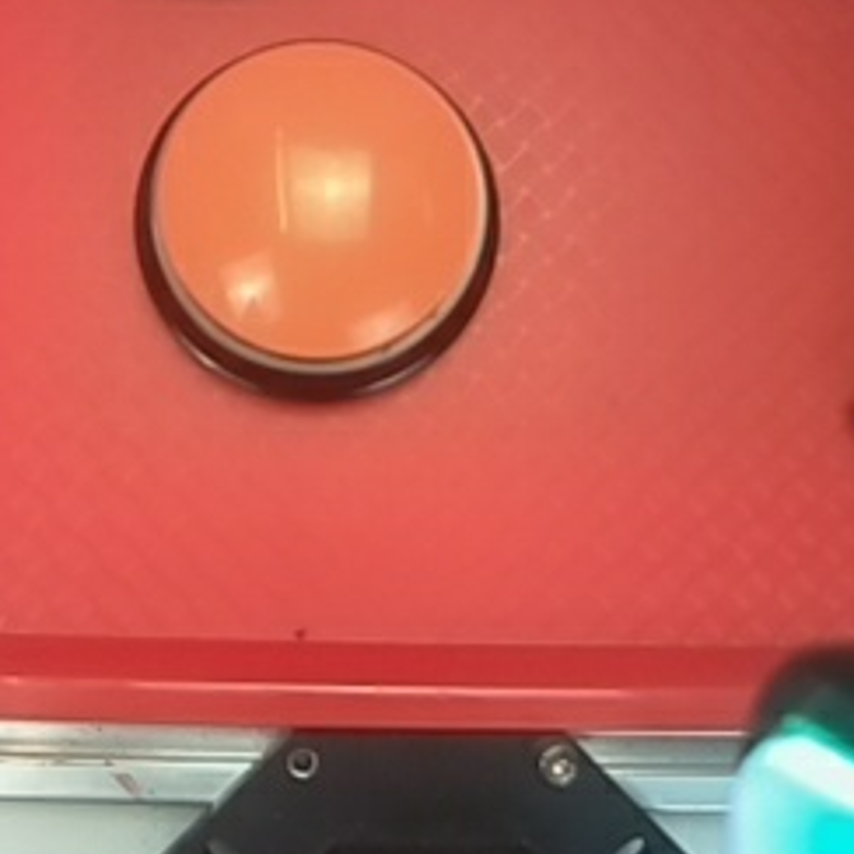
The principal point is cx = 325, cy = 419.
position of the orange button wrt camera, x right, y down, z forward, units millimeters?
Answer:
(-3, -46, 254)
